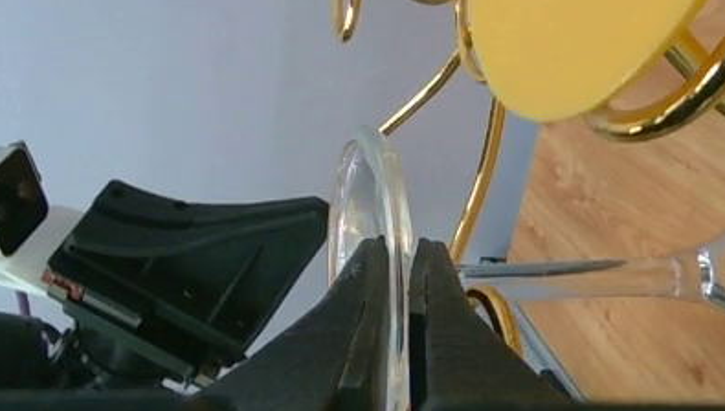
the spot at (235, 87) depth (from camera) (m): 0.827
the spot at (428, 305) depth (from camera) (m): 0.105
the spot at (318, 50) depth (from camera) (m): 0.826
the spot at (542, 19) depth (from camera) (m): 0.101
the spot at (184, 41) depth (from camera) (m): 0.798
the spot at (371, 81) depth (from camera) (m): 0.851
